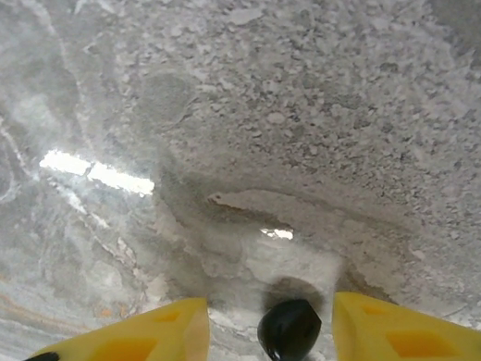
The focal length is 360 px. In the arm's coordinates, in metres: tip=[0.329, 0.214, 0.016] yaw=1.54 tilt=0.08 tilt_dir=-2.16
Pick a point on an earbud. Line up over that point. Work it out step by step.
Earbud: pixel (289, 327)
Spot straight below the gripper: (269, 311)
Error right in the image ≈ 0.005 m
Error up in the image ≈ -0.002 m
Image right, in the arm's axes = (cos(yaw), sin(yaw)) = (cos(1.54), sin(1.54)) = (0.031, 1.000)
Image up, in the arm's axes = (-sin(yaw), cos(yaw)) = (-1.000, 0.031)
Move = error right × image right + error up × image up = 0.005 × (0.031, 1.000) + (-0.002) × (-1.000, 0.031) = (0.002, 0.005) m
Target = tip + move = (0.329, 0.214) + (0.002, 0.005) = (0.331, 0.219) m
Distance to move = √(0.002² + 0.005²) = 0.005 m
Lined up before moving (within 0.02 m)? 0.005 < 0.02, so yes
